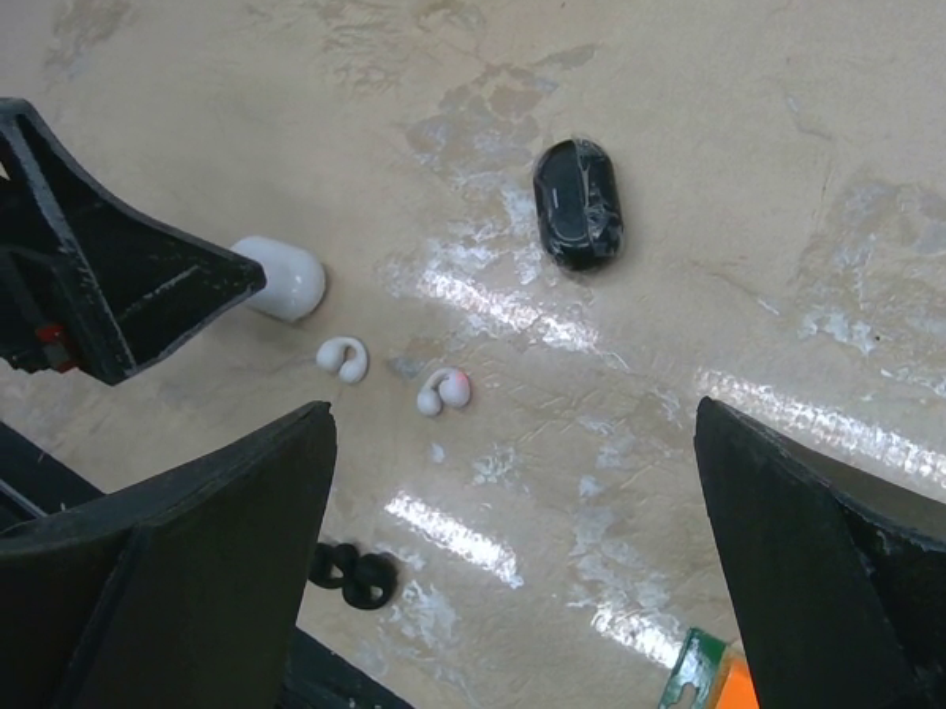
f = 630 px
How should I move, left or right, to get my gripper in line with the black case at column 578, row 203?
Right.
